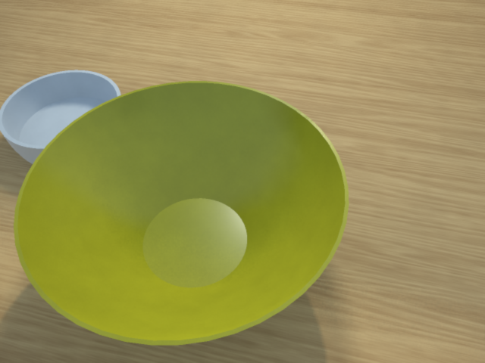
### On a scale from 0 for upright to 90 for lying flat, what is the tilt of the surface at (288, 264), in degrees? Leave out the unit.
42

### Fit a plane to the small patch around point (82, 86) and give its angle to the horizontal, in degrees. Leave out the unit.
82

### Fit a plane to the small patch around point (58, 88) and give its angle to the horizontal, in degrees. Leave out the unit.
82

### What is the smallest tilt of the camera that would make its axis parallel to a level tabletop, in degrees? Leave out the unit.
50

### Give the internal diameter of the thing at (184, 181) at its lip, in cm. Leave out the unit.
23.5

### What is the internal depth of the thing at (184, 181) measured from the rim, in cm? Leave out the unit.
8.1

